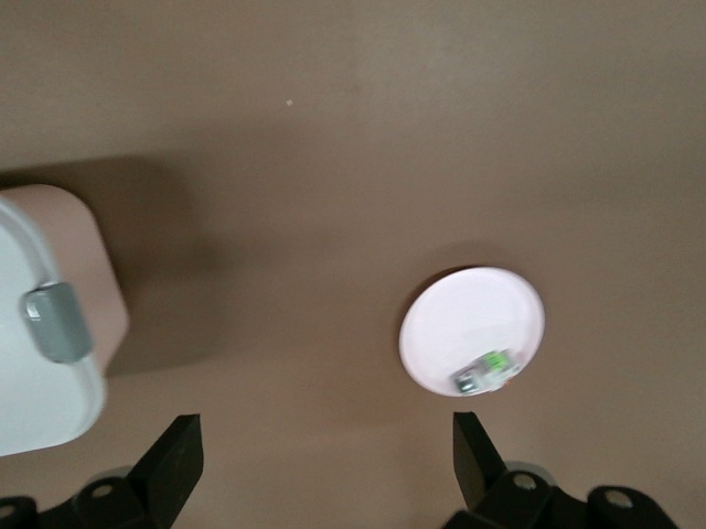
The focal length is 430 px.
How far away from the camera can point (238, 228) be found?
48.4 centimetres

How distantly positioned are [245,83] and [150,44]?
0.10 meters

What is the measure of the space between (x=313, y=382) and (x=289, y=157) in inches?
11.55

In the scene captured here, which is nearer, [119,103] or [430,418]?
[119,103]

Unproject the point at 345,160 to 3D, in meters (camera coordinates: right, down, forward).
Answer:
(-0.011, -0.116, 0.469)

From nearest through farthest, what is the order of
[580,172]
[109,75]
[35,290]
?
[35,290] → [109,75] → [580,172]

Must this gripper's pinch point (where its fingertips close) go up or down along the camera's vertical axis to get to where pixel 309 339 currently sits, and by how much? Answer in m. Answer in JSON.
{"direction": "down", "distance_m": 0.034}

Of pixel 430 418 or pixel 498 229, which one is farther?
pixel 430 418

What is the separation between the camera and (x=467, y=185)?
49.2 centimetres

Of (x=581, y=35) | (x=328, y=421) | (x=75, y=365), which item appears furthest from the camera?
(x=328, y=421)

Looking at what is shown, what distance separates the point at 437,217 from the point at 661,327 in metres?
0.37

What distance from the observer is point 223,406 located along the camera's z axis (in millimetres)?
566

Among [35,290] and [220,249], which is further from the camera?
[220,249]

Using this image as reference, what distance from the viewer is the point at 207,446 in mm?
587

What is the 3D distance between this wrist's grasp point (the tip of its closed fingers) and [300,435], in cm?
47.2

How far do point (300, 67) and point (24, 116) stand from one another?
0.28 m

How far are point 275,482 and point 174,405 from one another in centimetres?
19.0

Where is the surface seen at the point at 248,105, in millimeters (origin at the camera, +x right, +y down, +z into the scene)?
(-110, -167, 440)

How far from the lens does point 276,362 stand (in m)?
0.55

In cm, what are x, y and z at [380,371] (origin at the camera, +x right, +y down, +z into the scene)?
(3.3, 14.1, 57.0)

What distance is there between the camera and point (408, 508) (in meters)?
0.67

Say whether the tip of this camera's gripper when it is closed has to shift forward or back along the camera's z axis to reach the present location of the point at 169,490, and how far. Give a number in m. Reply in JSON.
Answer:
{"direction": "back", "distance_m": 0.041}

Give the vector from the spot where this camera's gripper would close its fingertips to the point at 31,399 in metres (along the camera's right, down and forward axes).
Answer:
(-0.265, 0.054, 0.195)

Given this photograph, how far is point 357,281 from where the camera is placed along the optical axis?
0.52 m

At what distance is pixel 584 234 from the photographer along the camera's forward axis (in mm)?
527

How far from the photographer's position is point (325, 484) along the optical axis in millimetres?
632
